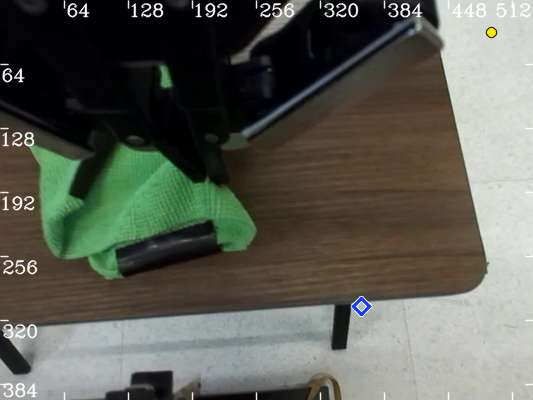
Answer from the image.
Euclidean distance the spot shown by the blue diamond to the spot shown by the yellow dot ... 820 mm
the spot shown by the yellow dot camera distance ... 1094 mm
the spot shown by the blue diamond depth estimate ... 888 mm
